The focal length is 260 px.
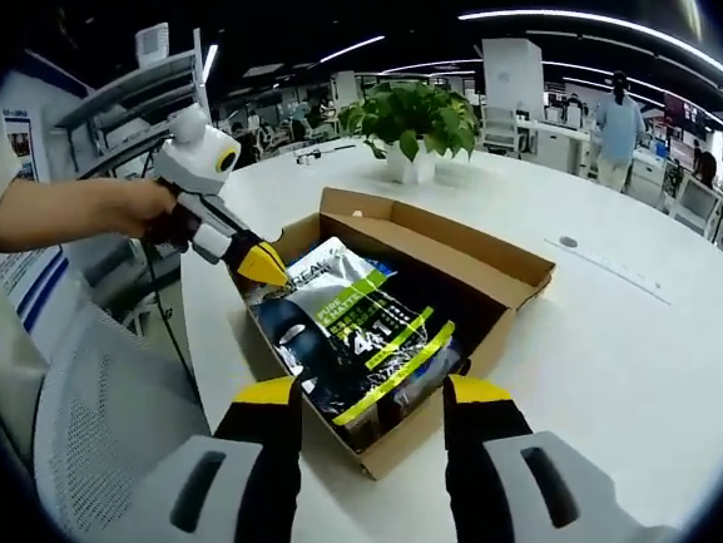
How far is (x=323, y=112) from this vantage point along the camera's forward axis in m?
5.285

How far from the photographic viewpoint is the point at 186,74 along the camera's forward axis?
157.0cm

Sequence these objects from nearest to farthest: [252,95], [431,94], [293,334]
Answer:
[293,334] < [431,94] < [252,95]

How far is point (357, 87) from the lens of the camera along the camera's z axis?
5321 mm

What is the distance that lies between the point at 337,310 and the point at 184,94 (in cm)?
377.6

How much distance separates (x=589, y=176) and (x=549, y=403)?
2.994 metres

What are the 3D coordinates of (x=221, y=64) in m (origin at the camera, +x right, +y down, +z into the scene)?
(-2.973, -4.234, 3.622)

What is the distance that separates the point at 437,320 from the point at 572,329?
19.9 cm

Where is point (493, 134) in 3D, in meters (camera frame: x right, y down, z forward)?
(1.607, -1.675, 2.642)

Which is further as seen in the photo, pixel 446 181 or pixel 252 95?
pixel 252 95

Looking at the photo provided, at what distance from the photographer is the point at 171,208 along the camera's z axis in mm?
190

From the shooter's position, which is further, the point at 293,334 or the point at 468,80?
the point at 468,80

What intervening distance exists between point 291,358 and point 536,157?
3.304 m

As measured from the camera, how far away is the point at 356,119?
619 mm

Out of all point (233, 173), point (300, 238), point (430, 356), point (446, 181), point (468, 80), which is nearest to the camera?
point (430, 356)

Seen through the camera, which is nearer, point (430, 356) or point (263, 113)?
point (430, 356)

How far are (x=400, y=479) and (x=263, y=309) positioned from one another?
0.194 metres

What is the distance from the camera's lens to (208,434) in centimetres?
21.2

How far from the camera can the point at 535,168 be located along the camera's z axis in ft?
2.465

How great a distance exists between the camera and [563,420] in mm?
162

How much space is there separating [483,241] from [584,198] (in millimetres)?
516

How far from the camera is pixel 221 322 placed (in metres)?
0.343

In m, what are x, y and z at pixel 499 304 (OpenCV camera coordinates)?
(0.107, 0.026, 0.186)
